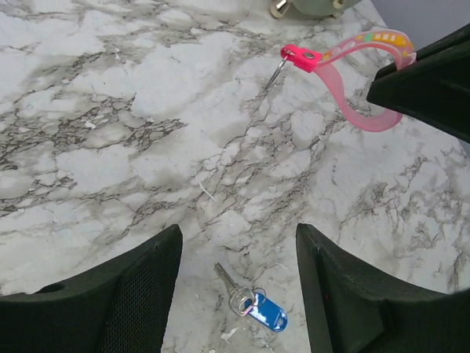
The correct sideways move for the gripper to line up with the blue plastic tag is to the right.
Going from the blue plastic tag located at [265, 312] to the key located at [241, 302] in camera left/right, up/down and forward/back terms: 2.3 cm to the left, 1.2 cm up and 0.6 cm back.
